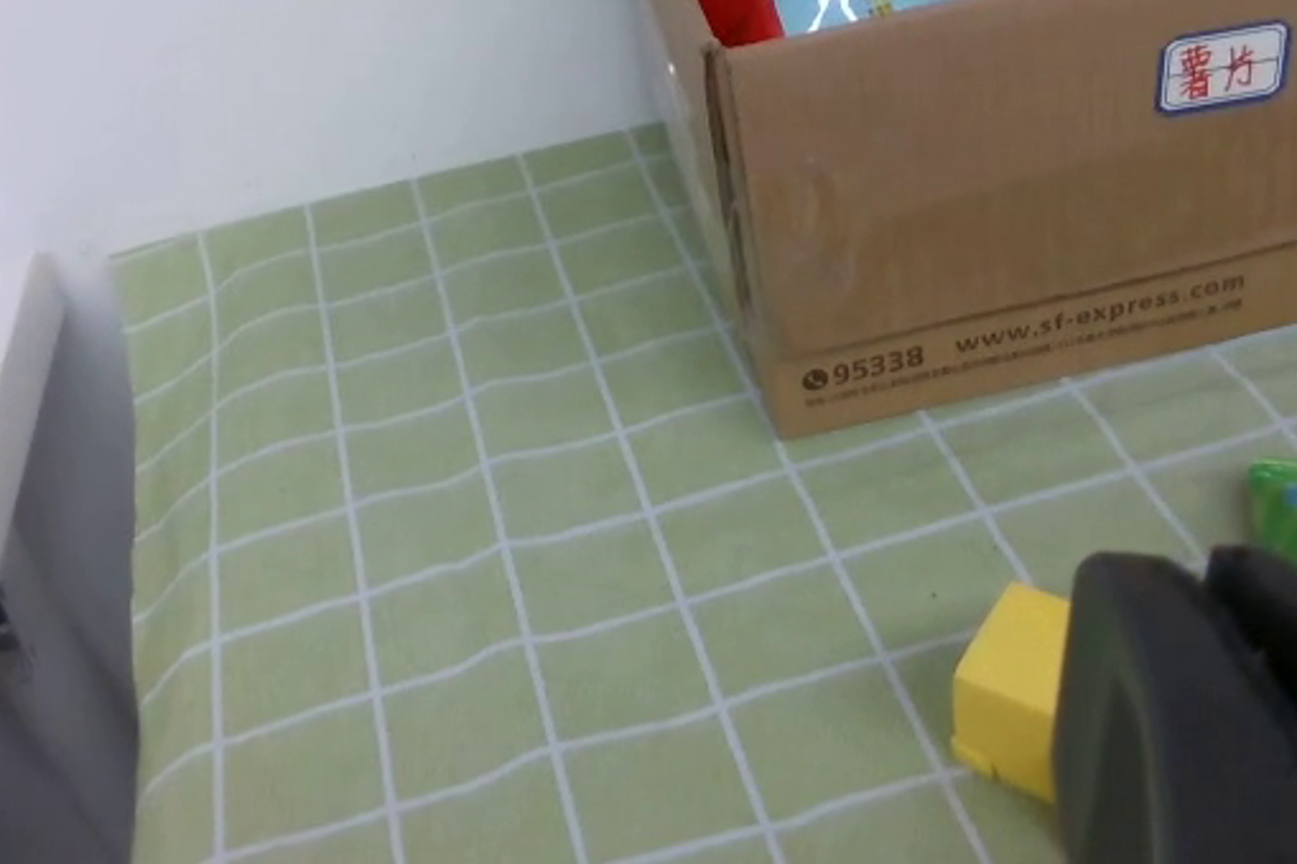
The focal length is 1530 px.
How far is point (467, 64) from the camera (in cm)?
68.2
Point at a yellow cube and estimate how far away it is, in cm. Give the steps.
Position in the image: (1012, 689)
Endpoints: (1000, 780), (1016, 584)
Size in pixels = sqrt((1016 - 1000)^2 + (780 - 584)^2) = 197 px
Actual size: about 5.1 cm
Depth = focal length * actual size / size in pixels = 1530 * 5.1 / 197 = 39.6 cm
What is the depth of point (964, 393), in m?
0.529
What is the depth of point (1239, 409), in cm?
50.6
